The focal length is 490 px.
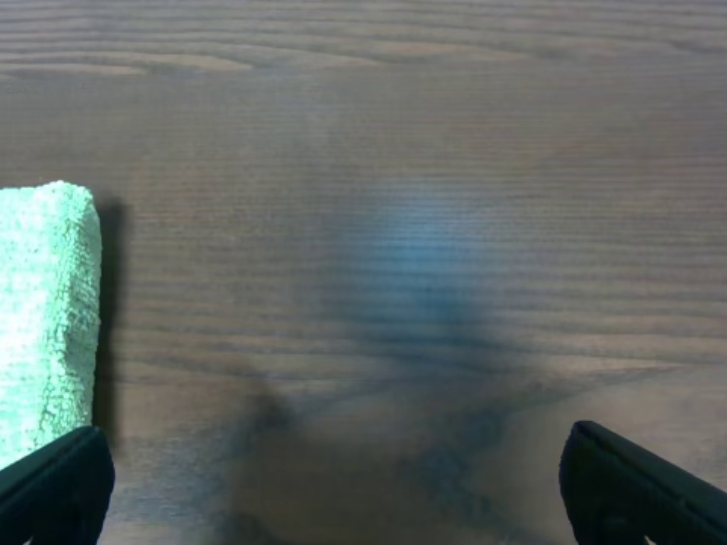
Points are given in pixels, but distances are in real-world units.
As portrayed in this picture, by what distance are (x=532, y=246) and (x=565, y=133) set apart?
73 mm

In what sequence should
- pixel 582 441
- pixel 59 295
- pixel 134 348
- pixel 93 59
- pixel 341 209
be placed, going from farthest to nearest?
pixel 93 59
pixel 341 209
pixel 134 348
pixel 59 295
pixel 582 441

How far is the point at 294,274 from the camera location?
20.8 centimetres

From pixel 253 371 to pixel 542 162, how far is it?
168 mm

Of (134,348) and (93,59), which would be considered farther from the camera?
(93,59)

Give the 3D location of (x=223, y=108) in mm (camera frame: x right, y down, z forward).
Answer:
(-75, -87, 256)

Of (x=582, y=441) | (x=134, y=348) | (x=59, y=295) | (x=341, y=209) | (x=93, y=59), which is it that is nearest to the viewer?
(x=582, y=441)

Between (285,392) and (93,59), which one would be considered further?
(93,59)

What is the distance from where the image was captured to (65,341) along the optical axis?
0.513 ft

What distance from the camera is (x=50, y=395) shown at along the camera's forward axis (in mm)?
147

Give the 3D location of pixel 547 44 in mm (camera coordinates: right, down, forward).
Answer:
(104, -130, 288)

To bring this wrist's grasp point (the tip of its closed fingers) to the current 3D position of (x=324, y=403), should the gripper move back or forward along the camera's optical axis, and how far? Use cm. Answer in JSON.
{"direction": "forward", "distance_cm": 8.7}

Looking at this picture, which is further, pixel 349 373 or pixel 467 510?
pixel 349 373

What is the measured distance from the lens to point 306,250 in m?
0.215

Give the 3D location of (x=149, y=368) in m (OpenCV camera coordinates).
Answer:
(-0.084, 0.037, 0.185)

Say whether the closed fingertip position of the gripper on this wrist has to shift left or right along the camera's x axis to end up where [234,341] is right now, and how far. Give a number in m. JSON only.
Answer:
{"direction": "left", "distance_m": 0.044}

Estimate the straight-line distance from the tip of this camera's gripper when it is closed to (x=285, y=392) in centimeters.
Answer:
9.2

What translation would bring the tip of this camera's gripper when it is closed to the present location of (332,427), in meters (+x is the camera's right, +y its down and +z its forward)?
(-0.004, 0.022, 0.083)

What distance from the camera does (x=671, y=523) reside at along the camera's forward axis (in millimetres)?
69

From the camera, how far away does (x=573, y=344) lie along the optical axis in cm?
19.8

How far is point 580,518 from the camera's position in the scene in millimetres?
92

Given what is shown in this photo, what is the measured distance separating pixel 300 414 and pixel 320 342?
29 millimetres

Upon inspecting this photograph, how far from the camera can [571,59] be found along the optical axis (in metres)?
0.283

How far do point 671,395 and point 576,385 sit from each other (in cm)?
3.5

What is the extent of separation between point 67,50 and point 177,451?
0.246 m

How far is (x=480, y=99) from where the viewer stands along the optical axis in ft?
0.870

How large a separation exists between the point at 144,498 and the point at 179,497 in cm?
1.2
